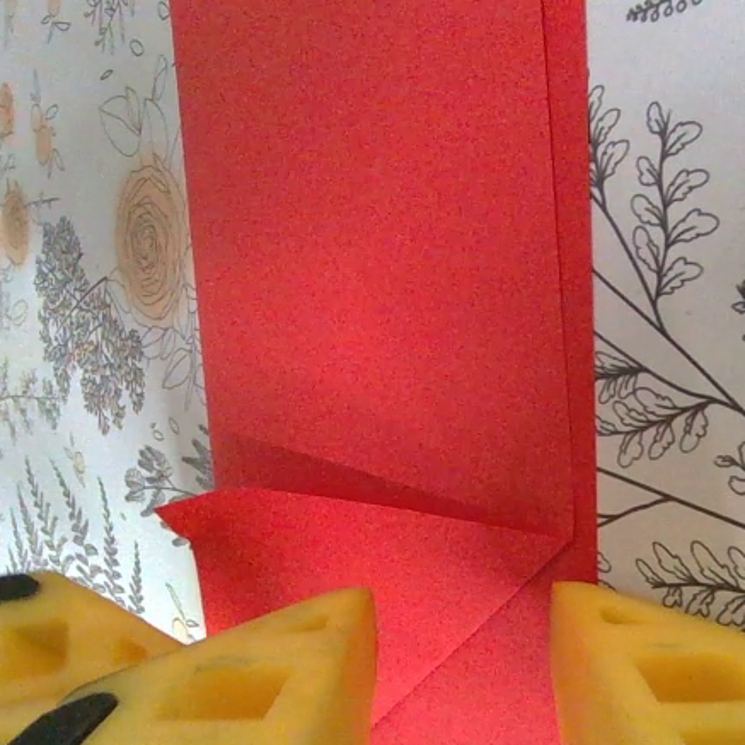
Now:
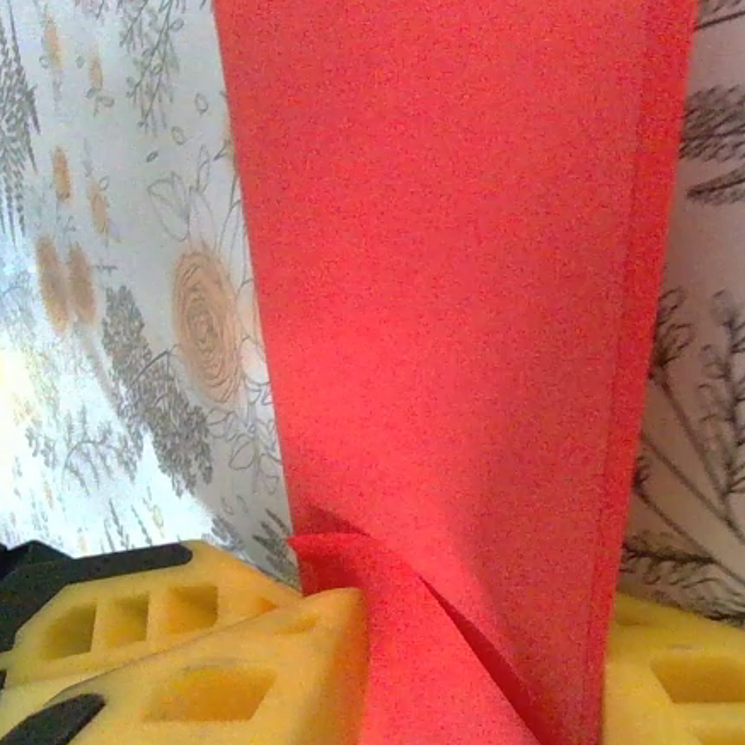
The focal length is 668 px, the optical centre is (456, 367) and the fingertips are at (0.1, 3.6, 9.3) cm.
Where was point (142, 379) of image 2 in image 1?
[75, 313]
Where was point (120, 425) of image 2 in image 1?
[45, 370]
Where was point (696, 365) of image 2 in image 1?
[631, 177]
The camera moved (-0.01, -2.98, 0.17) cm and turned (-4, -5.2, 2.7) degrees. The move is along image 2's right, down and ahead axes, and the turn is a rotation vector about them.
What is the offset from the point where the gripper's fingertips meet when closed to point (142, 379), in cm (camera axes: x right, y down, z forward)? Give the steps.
Match in image 1: (75, 313)
Lens distortion: small
Without the rotation = (75, 313) rotated by (4, 5.2, -2.7) degrees = (146, 285)
Disparity in y = 285 - 379 = -94 px
Pixels from centre = 285 - 367 = -82 px
Depth = (focal length * move down - pixels from centre * move ahead) / disparity = (668 * (-2.98) - (-82) * 0.17) / (-94) = (-1990.64 - (-13.94)) / (-94) = -1976.7 / (-94) = 21.0 cm
Right of the camera = (x - centre x) * depth / focal length = (142 - 456) * 21.0 / 668 = -9.9 cm
Down from the camera = (y - centre y) * depth / focal length = (379 - 367) * 21.0 / 668 = 0.4 cm
Offset = (right, down, depth) - fingertips = (-9.9, 0.4, 21.0) - (0.1, 3.6, 9.3) = (-10.0, -3.2, 11.7) cm
Between the fingers? no
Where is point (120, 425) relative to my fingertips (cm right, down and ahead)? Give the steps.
Match in image 1: (45, 370)
Lens distortion: small
Without the rotation = (45, 370) rotated by (4, 5.2, -2.7) degrees = (123, 341)
Disparity in y = 341 - 425 = -84 px
Pixels from centre = 341 - 367 = -26 px
Depth = (focal length * move down - pixels from centre * move ahead) / disparity = (668 * (-2.98) - (-26) * 0.17) / (-84) = (-1990.64 - (-4.42)) / (-84) = -1986.22 / (-84) = 23.6 cm
Right of the camera: about -12.0 cm
Down from the camera: about 2.1 cm
Offset = (right, down, depth) - fingertips = (-12.0, 2.1, 23.6) - (0.1, 3.6, 9.3) = (-12.1, -1.5, 14.3) cm
Between the fingers? no
